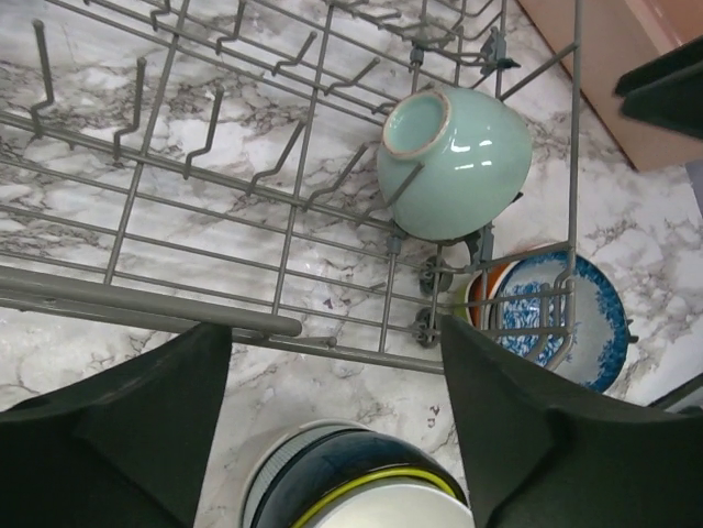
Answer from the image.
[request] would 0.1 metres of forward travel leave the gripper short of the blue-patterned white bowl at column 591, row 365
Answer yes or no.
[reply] No
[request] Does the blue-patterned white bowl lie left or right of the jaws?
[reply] Right
